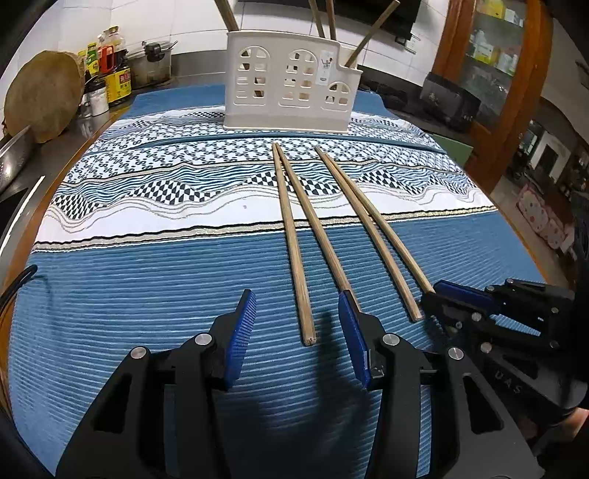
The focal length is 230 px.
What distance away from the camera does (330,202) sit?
0.212m

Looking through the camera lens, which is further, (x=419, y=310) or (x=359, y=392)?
(x=419, y=310)

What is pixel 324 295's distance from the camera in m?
0.147

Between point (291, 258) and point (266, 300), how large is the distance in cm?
3.6

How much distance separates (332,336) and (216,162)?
0.208 metres

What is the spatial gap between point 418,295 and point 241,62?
31.8 centimetres

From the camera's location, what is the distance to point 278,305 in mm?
138

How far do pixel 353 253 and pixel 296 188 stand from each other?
0.270 feet

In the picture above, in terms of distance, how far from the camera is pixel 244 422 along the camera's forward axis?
0.088 meters

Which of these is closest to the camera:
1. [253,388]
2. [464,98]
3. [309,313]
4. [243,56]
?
[253,388]

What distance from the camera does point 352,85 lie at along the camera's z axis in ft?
0.881

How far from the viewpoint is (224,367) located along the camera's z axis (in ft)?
0.210

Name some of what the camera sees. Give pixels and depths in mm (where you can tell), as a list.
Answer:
- white utensil holder (289, 87): 252 mm
- blue patterned cloth (147, 280): 131 mm
- wooden cabinet (508, 74)
- round wooden board (42, 96)

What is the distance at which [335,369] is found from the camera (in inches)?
4.53

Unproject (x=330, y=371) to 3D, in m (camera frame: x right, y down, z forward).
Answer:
(0.019, 0.077, 0.114)

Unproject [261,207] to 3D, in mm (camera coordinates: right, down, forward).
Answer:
(-30, -26, 192)

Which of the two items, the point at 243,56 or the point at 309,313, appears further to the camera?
the point at 243,56

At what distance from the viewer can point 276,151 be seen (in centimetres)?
25.7
